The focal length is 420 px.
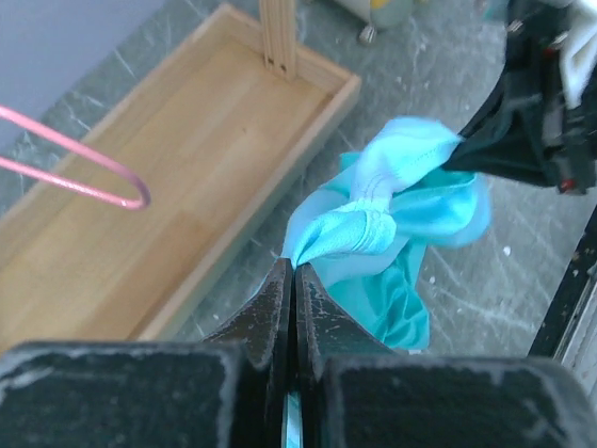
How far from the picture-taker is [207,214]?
1.744ft

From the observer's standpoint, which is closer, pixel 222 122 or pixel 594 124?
pixel 594 124

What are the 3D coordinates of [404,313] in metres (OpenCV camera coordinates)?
(0.116, 0.097, 0.459)

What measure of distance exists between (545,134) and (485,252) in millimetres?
337

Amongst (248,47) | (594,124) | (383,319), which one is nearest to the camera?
(594,124)

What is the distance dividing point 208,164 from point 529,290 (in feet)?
1.43

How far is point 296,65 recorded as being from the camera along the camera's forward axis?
22.99 inches

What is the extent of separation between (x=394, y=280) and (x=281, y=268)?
360mm

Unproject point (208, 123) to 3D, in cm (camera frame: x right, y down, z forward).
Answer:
(-12.5, -14.0, 57.8)

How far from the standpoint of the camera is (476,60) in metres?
0.63

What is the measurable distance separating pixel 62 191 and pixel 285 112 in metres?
0.31

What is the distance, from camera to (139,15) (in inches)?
25.09

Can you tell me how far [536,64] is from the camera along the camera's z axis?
20.5 centimetres

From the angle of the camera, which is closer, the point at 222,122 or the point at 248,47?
the point at 222,122

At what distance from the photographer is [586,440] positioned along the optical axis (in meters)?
0.03

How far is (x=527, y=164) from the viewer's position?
258 mm

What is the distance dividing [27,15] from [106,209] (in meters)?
0.25

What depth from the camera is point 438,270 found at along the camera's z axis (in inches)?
20.35

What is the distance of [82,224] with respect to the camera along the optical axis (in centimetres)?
52.3

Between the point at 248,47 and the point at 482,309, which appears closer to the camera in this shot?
the point at 482,309

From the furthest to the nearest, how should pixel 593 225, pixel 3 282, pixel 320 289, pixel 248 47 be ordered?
1. pixel 248 47
2. pixel 593 225
3. pixel 3 282
4. pixel 320 289

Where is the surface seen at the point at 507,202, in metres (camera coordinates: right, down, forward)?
(0.278, -0.029, 0.550)

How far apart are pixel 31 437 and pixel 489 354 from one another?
53.1cm
